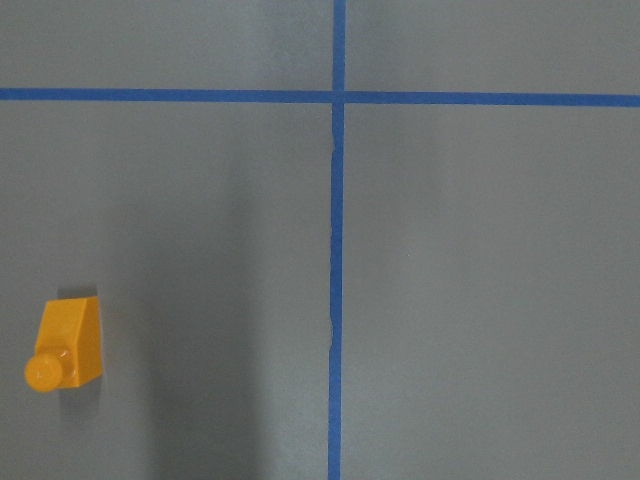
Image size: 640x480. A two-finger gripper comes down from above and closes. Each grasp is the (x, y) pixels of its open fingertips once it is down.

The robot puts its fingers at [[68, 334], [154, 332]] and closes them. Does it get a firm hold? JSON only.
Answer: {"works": false, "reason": "finger_hits_object"}

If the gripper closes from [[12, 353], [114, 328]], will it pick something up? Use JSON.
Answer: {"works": true}

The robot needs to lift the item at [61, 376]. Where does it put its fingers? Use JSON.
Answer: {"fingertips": [[26, 348], [99, 340]]}

